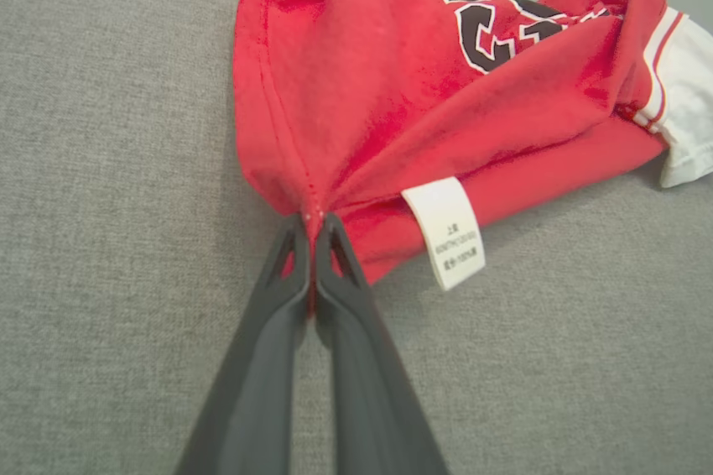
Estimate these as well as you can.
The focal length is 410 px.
> How many inches is the label from the camera along each axis? The axes are x right, y down, z forward; give signed x, y, z.
2.0, -0.1, 5.8
